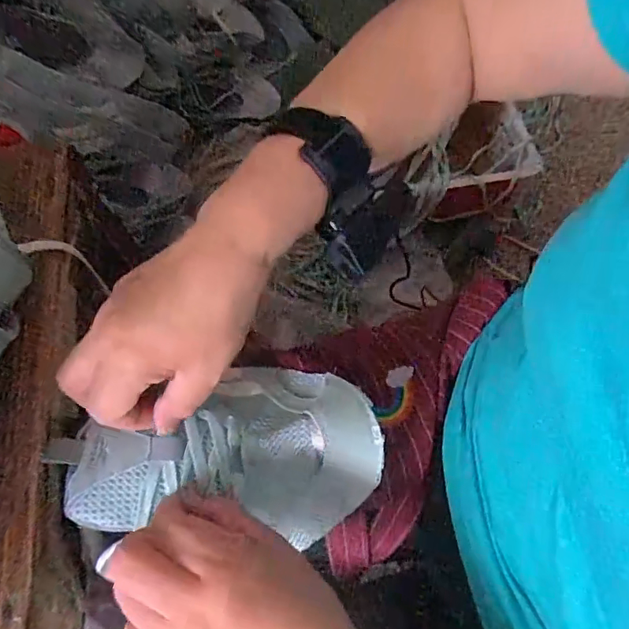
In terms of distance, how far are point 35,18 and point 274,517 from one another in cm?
64.4

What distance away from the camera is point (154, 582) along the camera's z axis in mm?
241

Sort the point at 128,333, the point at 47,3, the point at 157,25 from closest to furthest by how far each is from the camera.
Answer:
1. the point at 128,333
2. the point at 47,3
3. the point at 157,25

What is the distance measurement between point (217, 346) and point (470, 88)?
216 millimetres

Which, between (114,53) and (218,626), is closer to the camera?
(218,626)

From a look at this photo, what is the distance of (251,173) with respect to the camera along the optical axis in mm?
280

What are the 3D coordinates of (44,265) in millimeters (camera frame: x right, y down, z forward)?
(-199, -36, 384)

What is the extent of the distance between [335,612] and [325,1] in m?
1.272

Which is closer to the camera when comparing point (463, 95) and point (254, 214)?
point (254, 214)

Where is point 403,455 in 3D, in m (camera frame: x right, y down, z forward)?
(0.060, 0.095, 0.350)

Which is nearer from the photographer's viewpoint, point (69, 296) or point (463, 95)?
point (463, 95)

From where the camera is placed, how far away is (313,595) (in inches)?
10.39

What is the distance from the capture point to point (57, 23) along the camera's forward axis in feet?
2.070

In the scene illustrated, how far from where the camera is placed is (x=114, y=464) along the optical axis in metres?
0.314

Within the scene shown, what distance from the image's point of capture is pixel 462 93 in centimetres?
31.5

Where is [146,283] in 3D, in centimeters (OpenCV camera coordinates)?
(-9.1, -1.7, 28.0)

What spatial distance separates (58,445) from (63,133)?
0.430m

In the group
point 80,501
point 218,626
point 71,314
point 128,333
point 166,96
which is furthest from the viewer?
point 166,96

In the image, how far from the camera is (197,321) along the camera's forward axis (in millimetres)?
271

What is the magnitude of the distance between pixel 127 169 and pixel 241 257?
47.5 centimetres

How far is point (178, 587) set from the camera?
238 millimetres

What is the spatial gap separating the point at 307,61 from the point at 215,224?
2.814ft

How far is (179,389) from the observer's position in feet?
0.956
